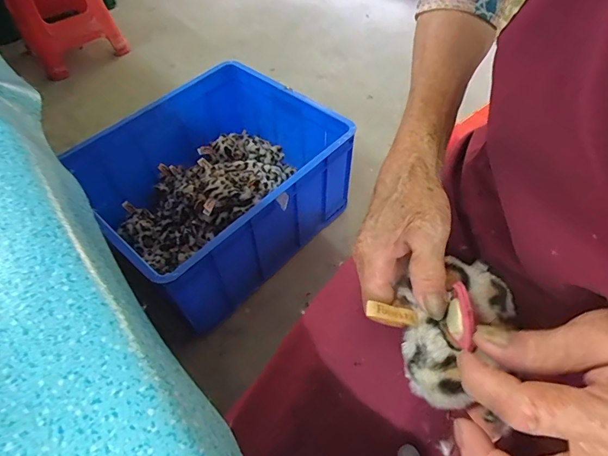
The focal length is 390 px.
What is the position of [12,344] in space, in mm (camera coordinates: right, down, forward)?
(-118, 47, 158)

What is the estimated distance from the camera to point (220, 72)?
1.076 meters

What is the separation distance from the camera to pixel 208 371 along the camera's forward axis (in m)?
0.887

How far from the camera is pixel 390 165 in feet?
0.901

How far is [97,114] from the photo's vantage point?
4.750 ft

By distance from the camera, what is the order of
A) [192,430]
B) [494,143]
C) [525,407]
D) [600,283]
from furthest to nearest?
[494,143] → [600,283] → [525,407] → [192,430]

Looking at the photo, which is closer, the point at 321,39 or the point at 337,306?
the point at 337,306

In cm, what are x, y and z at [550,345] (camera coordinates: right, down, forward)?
(11.9, 5.6, 18.7)

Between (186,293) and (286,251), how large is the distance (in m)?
0.306

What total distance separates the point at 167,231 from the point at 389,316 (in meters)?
0.903

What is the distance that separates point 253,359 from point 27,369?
823mm

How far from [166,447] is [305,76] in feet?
5.139

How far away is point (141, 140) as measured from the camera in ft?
3.292

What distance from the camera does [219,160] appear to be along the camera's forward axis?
3.715 ft

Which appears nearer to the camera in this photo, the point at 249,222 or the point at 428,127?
the point at 428,127

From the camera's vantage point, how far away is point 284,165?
1167 millimetres

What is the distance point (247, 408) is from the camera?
11.76 inches

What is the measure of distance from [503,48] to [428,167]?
8.0cm

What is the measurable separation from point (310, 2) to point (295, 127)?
102.1 cm

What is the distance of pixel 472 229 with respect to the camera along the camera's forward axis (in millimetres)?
299

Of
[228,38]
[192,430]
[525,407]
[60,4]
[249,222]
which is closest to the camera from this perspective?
[192,430]

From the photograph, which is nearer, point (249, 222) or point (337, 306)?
point (337, 306)

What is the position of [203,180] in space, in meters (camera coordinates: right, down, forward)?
(-0.260, -0.123, 1.003)
